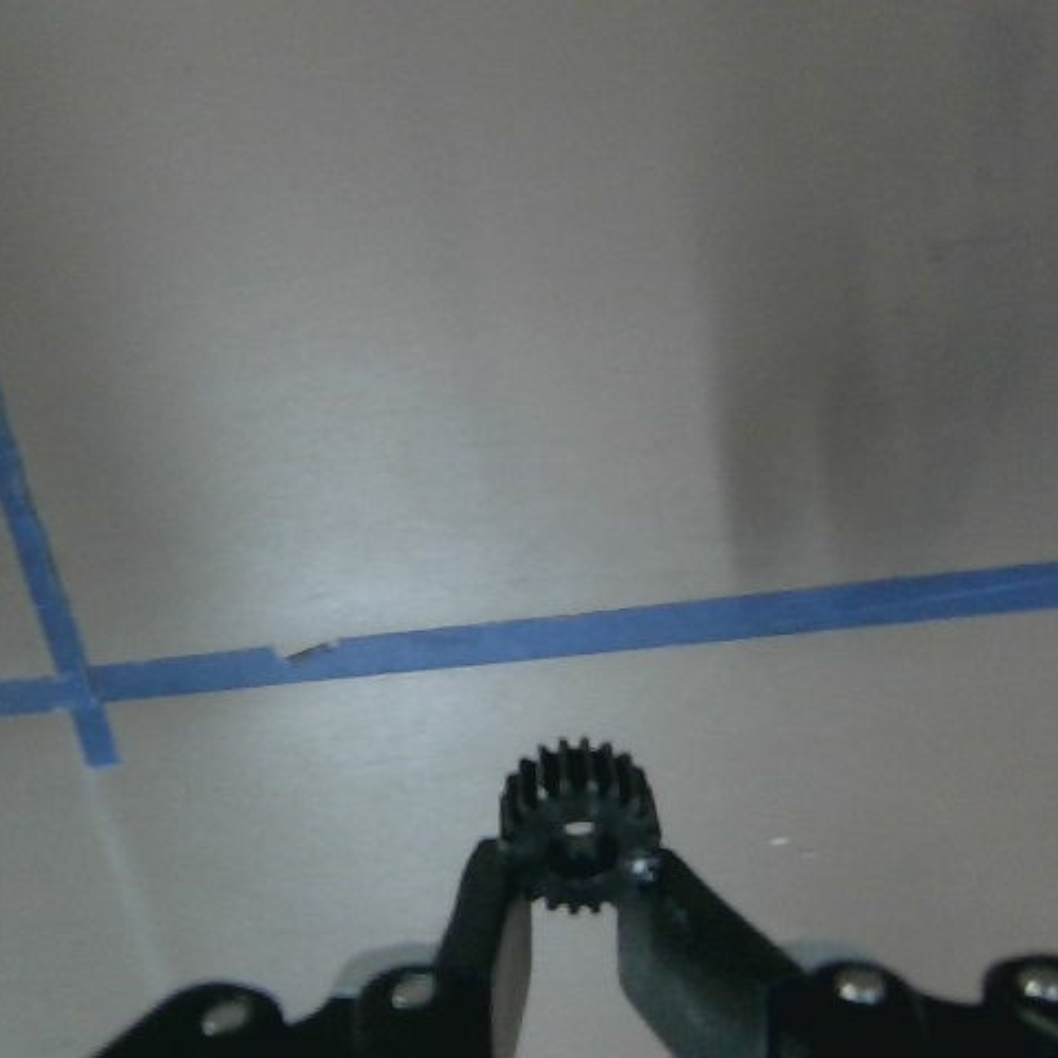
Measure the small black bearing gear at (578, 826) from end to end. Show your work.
Physical size ≈ 2.4 cm
Opposite edges: (560, 741), (597, 909)
Size in the image = √((597 - 560)² + (909 - 741)²) = 172 px
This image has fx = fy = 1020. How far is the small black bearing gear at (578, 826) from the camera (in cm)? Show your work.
Depth = focal length × physical size / size in the image = 1020 × 2.4 / 172 = 14.2 cm
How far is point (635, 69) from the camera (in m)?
0.190
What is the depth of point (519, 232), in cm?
20.3
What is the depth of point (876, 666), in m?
0.215
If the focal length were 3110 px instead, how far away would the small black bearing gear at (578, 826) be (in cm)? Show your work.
Depth = focal length × physical size / size in the image = 3110 × 2.4 / 172 = 43.4 cm
